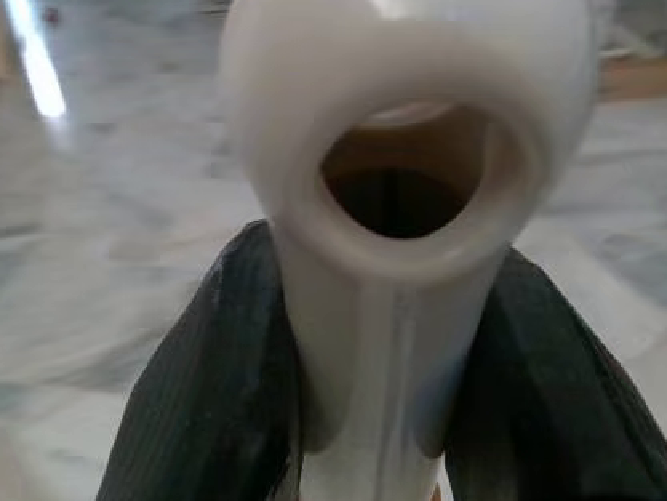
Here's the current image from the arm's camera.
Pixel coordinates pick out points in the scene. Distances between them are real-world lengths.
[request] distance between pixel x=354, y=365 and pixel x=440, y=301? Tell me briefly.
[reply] 1.2 centimetres or so.
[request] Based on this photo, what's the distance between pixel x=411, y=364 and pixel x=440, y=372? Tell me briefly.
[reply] Estimated: 0.5 centimetres.
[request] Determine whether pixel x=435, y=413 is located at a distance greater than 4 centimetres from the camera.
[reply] Yes.
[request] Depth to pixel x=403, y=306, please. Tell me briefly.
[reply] 6.2 centimetres, roughly.
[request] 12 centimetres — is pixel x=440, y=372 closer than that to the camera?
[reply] Yes.
